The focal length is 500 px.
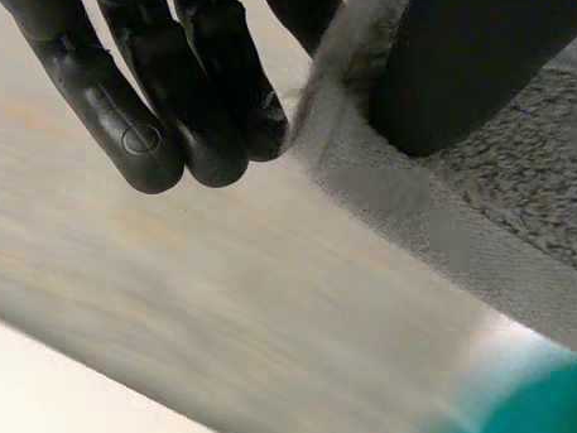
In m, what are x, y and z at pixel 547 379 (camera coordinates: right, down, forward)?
(0.165, 0.104, 0.327)

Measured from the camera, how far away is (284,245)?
56.2cm

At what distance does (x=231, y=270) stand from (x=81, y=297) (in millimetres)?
173

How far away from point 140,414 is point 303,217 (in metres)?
0.291

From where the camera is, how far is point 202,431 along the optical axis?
0.564 metres

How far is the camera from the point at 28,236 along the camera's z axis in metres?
0.545

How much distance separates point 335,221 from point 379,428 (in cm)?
24.8

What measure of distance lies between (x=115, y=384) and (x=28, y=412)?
102mm

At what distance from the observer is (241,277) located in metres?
0.562

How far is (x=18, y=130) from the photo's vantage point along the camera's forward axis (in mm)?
529

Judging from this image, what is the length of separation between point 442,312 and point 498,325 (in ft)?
0.224

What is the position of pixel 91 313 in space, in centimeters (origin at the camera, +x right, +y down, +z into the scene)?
(-22.4, 11.0, 55.9)

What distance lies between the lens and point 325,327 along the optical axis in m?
0.574

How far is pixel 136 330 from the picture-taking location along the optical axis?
56.3 centimetres

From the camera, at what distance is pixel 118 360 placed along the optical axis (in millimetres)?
567

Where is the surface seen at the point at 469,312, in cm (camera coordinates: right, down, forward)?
(20.8, 11.0, 58.6)

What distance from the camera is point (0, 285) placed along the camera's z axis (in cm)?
55.1

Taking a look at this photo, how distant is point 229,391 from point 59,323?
20.8 centimetres
